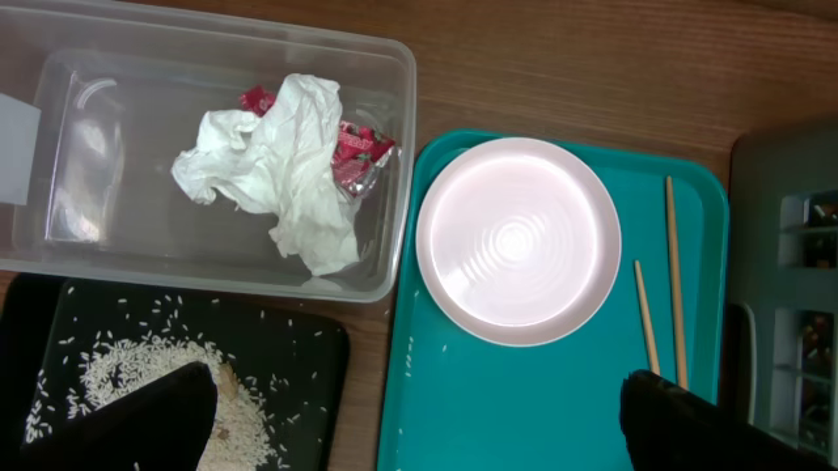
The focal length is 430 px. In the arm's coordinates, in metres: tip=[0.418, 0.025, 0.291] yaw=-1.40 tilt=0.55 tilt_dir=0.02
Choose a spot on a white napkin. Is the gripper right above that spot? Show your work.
White napkin: at (259, 158)
Going straight down, the gripper lands at: (388, 300)
Gap right in the picture: about -0.108 m
Gap up in the picture: about 0.116 m
Picture right, in the arm's axes = (cos(yaw), sin(yaw)) = (cos(-1.40), sin(-1.40)) = (0.170, -0.985)
Picture up, in the arm's axes = (-sin(yaw), cos(yaw)) = (0.985, 0.170)
Move = gap right * picture right + gap up * picture up = -0.108 * (0.170, -0.985) + 0.116 * (0.985, 0.170) = (0.096, 0.126) m
Target = tip + move = (0.418, 0.025) + (0.096, 0.126) = (0.514, 0.151) m
Length of the move = sqrt(0.096^2 + 0.126^2) = 0.158 m
Lined up (within 0.02 m)? 0.158 >= 0.02, so no
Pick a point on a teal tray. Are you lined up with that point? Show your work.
Teal tray: at (495, 407)
Going straight down, the gripper lands at: (388, 300)
Gap right in the picture: about 0.099 m
Gap up in the picture: about -0.096 m
Picture right, in the arm's axes = (cos(yaw), sin(yaw)) = (cos(-1.40), sin(-1.40)) = (0.170, -0.985)
Picture up, in the arm's axes = (-sin(yaw), cos(yaw)) = (0.985, 0.170)
Move = gap right * picture right + gap up * picture up = 0.099 * (0.170, -0.985) + (-0.096) * (0.985, 0.170) = (-0.078, -0.114) m
Target = tip + move = (0.418, 0.025) + (-0.078, -0.114) = (0.340, -0.089) m
Length of the move = sqrt((-0.078)^2 + (-0.114)^2) = 0.138 m
Lined up (within 0.02 m)? 0.138 >= 0.02, so no
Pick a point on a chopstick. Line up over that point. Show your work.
Chopstick: at (638, 272)
Going straight down, the gripper lands at: (388, 300)
Gap right in the picture: about 0.237 m
Gap up in the picture: about 0.028 m
Picture right, in the arm's axes = (cos(yaw), sin(yaw)) = (cos(-1.40), sin(-1.40)) = (0.170, -0.985)
Picture up, in the arm's axes = (-sin(yaw), cos(yaw)) = (0.985, 0.170)
Move = gap right * picture right + gap up * picture up = 0.237 * (0.170, -0.985) + 0.028 * (0.985, 0.170) = (0.068, -0.229) m
Target = tip + move = (0.418, 0.025) + (0.068, -0.229) = (0.486, -0.204) m
Length of the move = sqrt(0.068^2 + (-0.229)^2) = 0.239 m
Lined up to begin with (within 0.02 m)? 0.239 >= 0.02, so no
